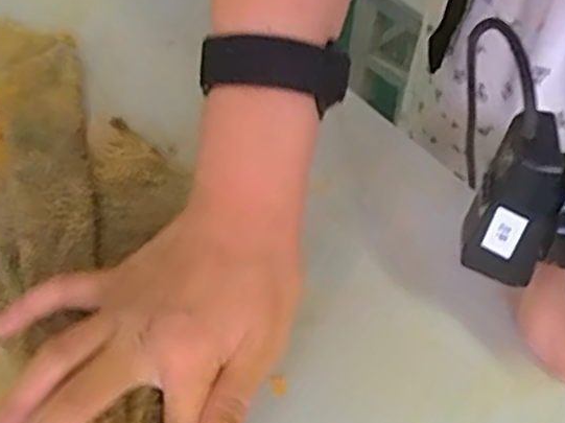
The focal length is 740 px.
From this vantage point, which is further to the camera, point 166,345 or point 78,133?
point 78,133

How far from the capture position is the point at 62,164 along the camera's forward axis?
419 millimetres

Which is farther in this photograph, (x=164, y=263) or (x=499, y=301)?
(x=499, y=301)

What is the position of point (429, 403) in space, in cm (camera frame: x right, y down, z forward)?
(7.0, 9.2, 34.4)

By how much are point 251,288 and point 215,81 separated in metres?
0.097

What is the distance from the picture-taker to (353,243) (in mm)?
412

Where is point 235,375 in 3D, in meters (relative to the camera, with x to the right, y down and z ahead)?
(-0.020, 0.069, 0.312)

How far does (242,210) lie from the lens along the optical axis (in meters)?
0.322

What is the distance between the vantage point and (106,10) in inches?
21.90

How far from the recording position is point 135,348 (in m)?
0.309

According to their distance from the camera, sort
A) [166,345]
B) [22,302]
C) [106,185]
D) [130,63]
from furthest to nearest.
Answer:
[130,63]
[106,185]
[22,302]
[166,345]

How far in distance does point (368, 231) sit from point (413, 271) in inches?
1.81

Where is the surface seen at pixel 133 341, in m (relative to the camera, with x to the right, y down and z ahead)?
(-0.061, 0.054, 0.310)

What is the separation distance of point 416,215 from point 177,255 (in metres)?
0.162

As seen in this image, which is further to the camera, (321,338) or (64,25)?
(64,25)

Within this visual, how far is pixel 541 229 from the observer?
27.3 cm

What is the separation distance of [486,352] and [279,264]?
0.390ft

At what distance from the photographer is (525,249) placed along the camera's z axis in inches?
11.13

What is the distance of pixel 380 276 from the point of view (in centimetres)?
38.8

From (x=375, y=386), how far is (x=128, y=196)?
0.557ft

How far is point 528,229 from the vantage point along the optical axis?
273mm

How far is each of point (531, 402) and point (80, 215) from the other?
0.243 metres

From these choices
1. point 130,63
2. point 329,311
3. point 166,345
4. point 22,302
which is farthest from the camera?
point 130,63
